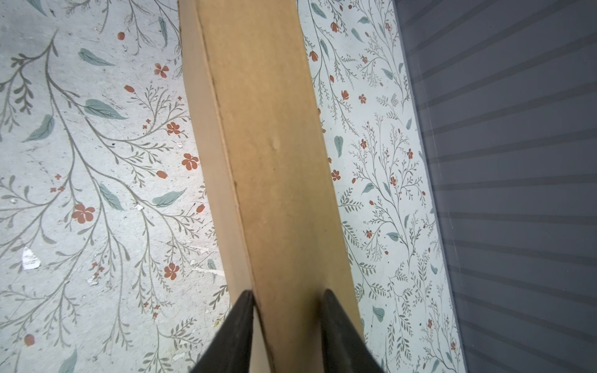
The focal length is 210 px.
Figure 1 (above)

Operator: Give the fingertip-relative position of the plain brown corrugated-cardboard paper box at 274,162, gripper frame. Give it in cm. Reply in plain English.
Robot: 0.4 centimetres to the left, 5.5 centimetres up and 2.1 centimetres forward to reach the plain brown corrugated-cardboard paper box at 274,162.
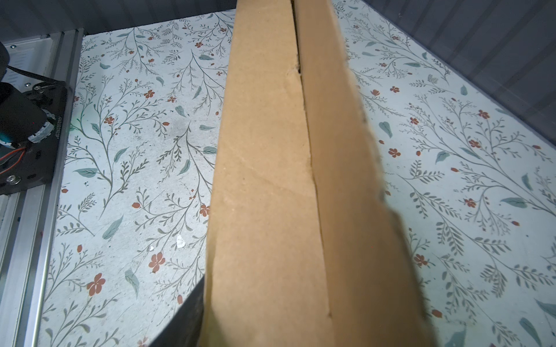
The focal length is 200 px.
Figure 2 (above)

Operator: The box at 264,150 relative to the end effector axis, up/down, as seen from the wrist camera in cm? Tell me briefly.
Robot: Roughly 5.1 centimetres up.
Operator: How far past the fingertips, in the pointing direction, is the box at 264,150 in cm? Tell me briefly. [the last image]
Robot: 2.9 centimetres from the fingertips.
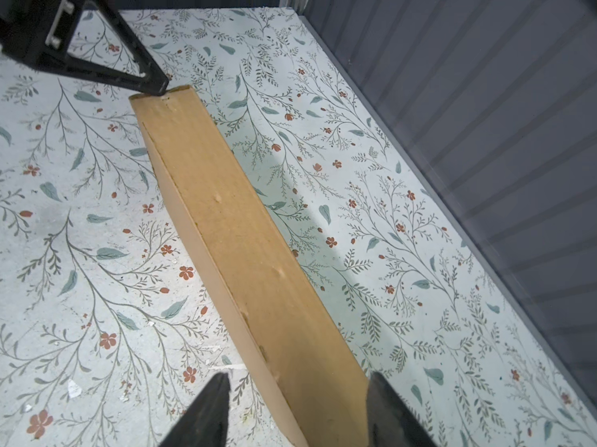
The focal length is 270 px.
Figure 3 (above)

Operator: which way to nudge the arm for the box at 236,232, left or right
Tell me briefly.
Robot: Left for the box at 236,232.
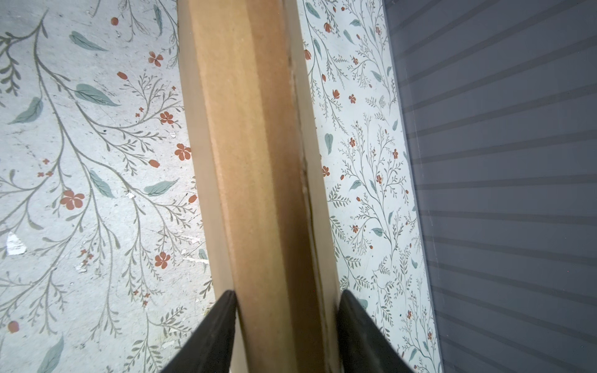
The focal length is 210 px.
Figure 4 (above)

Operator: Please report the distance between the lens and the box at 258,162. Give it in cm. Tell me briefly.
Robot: About 7.7 centimetres from the camera.
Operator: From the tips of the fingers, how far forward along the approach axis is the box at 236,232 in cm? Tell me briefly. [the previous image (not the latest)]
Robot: 10.1 centimetres in the pointing direction.
